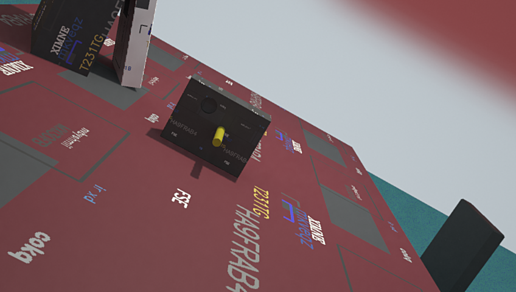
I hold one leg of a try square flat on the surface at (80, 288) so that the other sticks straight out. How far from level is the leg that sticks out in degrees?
Approx. 90 deg.
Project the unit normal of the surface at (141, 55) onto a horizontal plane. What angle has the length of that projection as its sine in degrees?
Approx. 90 deg.
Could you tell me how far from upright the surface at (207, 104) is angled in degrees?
Approx. 0 deg.
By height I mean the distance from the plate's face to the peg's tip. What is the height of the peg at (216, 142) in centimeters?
Approx. 4.4 cm.
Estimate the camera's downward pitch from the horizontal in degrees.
Approx. 13 deg.
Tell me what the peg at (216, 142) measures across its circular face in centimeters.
Approx. 0.7 cm.
